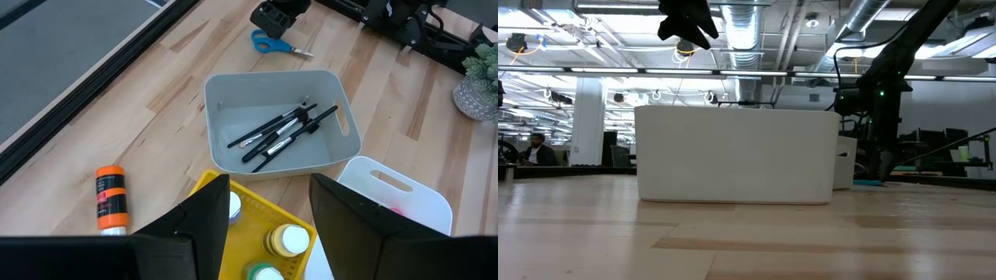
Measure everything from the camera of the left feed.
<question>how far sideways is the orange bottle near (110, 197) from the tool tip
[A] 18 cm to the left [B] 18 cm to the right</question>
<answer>A</answer>
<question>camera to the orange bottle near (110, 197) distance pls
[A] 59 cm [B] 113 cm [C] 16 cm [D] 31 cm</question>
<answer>D</answer>
